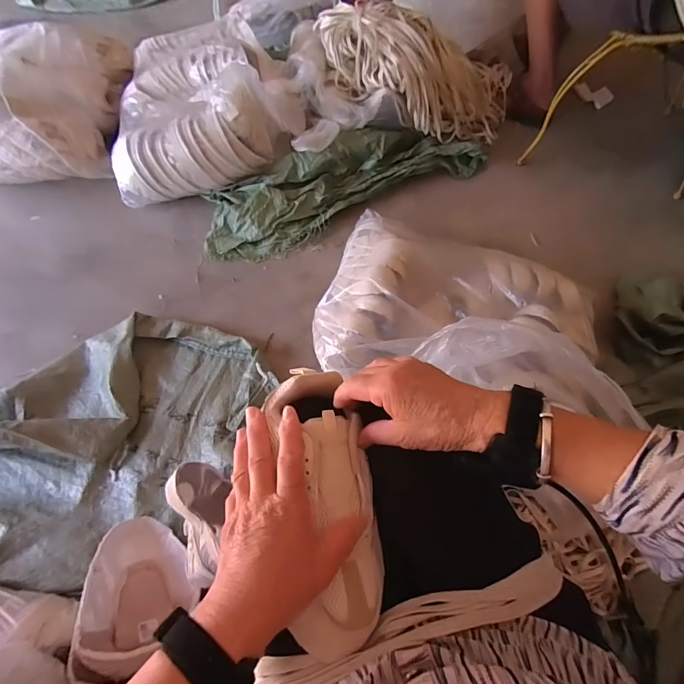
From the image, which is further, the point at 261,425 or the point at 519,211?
the point at 519,211

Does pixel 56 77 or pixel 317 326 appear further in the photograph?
pixel 56 77

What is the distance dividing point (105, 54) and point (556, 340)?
1309mm

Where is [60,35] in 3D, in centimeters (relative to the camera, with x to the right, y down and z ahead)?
(-68.7, -74.9, 107.8)

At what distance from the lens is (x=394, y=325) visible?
67.5 cm

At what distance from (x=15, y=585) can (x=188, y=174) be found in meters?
0.866

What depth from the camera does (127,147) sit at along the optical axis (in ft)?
3.170

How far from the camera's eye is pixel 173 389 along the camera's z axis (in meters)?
0.824

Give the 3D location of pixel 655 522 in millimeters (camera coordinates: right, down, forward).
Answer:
(195, 113, 216)

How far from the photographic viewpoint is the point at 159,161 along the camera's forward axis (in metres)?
0.967

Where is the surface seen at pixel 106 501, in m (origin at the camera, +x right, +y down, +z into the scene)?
(-0.425, 0.295, 0.721)

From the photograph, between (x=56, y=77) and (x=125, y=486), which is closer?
(x=125, y=486)

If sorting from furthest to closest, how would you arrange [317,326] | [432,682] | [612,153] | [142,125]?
[612,153] > [142,125] > [317,326] > [432,682]

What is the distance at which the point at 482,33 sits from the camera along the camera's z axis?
3.667 feet

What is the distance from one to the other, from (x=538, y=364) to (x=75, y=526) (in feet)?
2.792

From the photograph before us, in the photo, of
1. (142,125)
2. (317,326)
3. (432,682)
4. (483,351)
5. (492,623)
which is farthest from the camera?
(142,125)

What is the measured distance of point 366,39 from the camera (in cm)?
95.3

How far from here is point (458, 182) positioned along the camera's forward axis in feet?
3.631

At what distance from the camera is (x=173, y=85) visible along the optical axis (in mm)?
1041

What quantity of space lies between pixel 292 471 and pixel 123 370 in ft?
2.106

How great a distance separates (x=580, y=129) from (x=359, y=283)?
3.886ft

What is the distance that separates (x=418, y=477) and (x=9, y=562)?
0.717m

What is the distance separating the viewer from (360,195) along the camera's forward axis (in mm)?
1034
